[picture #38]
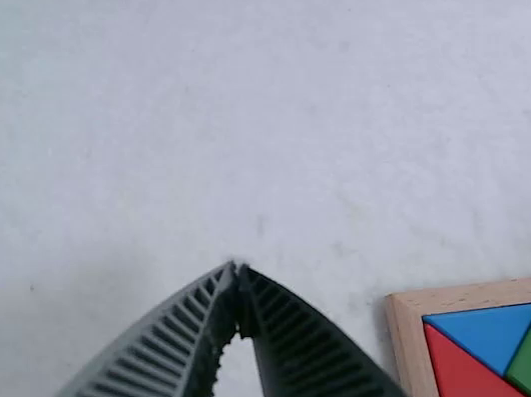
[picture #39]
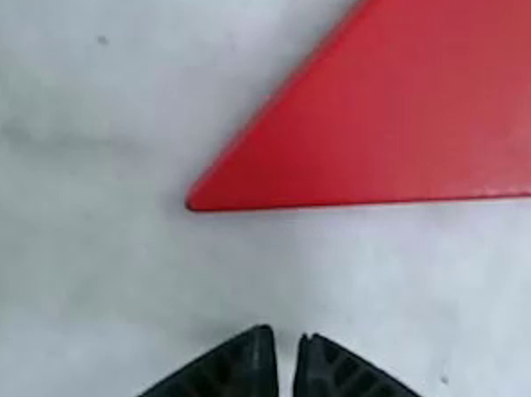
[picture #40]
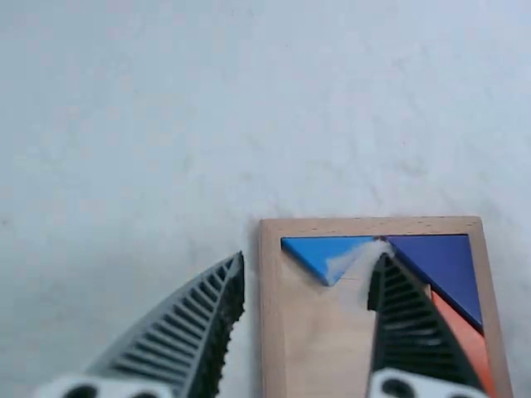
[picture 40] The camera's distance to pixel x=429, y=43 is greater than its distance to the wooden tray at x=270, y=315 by 0.060 metres.
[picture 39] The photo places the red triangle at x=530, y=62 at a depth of 0.106 metres.
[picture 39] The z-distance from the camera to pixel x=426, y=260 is 0.121 metres.
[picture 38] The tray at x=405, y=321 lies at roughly 0.169 metres from the camera.
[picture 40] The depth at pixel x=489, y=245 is 0.203 metres.
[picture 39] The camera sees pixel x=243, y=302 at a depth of 0.124 metres.
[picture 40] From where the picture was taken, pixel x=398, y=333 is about 0.093 metres away.
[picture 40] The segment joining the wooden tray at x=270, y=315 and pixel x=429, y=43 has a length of 0.193 metres.
